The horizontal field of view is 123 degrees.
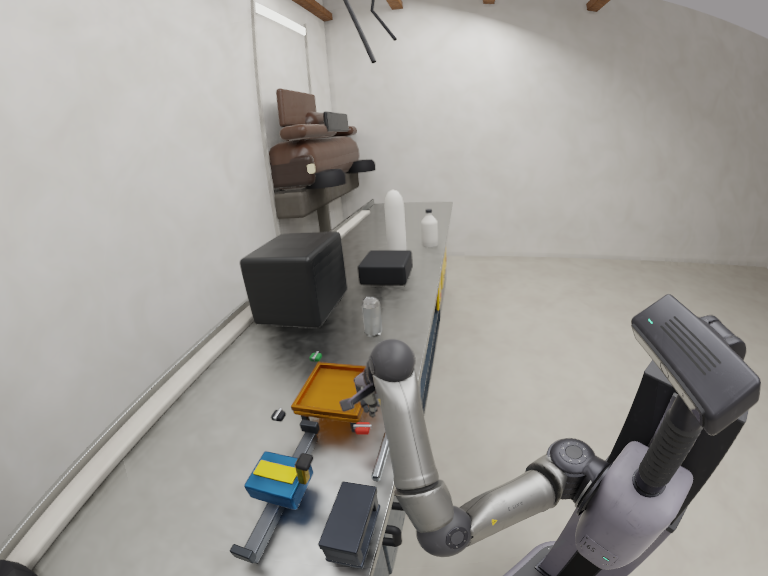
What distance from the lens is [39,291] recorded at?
98.7 cm

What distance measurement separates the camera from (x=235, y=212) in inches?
95.06

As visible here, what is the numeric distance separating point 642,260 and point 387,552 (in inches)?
188.40

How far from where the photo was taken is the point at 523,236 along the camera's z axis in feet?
13.987

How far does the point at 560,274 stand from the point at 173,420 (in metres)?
3.963

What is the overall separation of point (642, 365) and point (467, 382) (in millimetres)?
1379

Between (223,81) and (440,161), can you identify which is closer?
(223,81)

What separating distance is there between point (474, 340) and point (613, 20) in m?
4.200

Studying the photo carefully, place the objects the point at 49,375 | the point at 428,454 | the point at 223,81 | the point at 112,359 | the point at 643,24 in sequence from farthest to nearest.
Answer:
the point at 643,24
the point at 223,81
the point at 112,359
the point at 49,375
the point at 428,454

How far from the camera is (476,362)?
2474mm

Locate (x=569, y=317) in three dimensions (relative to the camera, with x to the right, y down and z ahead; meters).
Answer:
(1.660, 0.264, 2.892)

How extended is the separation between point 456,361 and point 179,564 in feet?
7.371

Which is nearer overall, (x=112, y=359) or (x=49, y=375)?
(x=49, y=375)

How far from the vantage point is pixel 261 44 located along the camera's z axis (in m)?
2.445

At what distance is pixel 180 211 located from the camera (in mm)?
1861

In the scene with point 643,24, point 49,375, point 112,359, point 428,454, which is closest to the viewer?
point 428,454

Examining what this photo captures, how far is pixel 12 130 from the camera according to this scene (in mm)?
752

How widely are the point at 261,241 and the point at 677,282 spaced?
4.561m

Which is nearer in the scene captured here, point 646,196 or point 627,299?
point 627,299

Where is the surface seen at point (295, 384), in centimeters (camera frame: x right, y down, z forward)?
(-26.0, 28.4, 100.1)

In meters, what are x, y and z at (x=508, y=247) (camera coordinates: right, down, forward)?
(1.596, -0.519, 4.368)

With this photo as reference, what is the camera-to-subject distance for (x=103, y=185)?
1293mm

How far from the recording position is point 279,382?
1013mm
